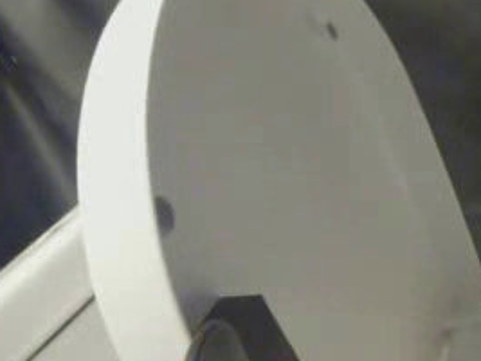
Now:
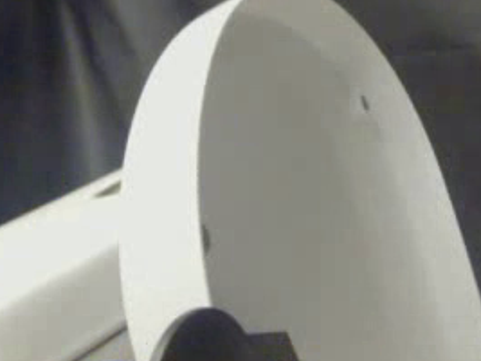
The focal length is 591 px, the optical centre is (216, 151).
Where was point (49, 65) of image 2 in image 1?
[9, 135]
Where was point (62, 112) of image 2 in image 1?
[34, 168]
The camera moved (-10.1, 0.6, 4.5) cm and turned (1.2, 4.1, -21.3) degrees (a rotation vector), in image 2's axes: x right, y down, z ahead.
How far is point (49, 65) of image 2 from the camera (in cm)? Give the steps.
Same point in image 1: (9, 135)
Lens distortion: too large to triangulate
Depth by eye ≈ 76.1 cm
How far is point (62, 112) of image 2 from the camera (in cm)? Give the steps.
Same point in image 1: (34, 168)
Lens distortion: too large to triangulate
Depth by eye ≈ 75.9 cm
